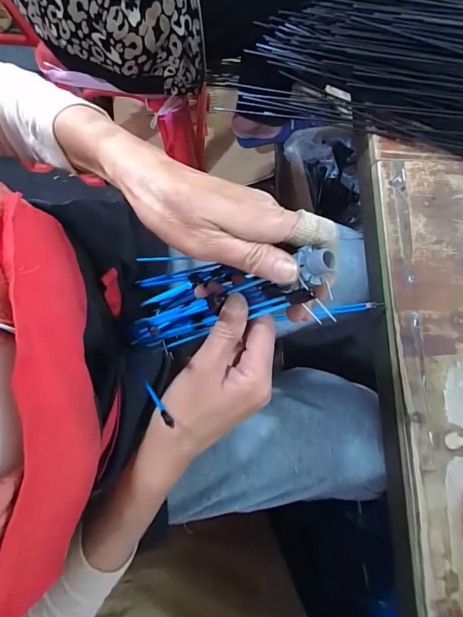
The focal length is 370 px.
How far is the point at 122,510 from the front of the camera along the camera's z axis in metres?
0.28

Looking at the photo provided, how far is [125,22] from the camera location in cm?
51.2

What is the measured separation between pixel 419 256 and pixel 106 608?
0.54 metres

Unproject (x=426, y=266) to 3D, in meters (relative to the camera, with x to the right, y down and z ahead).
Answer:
(0.194, -0.052, 0.380)

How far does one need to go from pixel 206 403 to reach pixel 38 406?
0.342 ft

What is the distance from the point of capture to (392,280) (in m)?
0.38

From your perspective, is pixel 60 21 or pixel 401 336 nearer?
pixel 401 336

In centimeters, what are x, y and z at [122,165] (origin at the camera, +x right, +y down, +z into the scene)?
(-7.3, -9.9, 22.6)

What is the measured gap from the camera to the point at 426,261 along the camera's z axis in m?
0.38

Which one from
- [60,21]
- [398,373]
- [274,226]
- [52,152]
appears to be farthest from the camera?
[60,21]

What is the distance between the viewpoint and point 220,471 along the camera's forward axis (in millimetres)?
431

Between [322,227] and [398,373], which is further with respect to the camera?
[398,373]

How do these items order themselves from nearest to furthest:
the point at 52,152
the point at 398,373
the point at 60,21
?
the point at 52,152 → the point at 398,373 → the point at 60,21

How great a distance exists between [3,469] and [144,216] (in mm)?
160

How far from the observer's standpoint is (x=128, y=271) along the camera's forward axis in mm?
449

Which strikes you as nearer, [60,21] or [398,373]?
[398,373]

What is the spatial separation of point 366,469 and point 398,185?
29.7 centimetres

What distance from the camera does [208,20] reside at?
55.9cm

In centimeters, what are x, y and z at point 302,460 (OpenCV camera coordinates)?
(7.1, 14.5, 42.3)

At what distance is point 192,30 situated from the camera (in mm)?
556

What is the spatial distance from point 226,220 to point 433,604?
35.0 centimetres

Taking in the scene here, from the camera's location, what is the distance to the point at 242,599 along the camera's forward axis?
0.55m

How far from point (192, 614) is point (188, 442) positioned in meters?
0.34
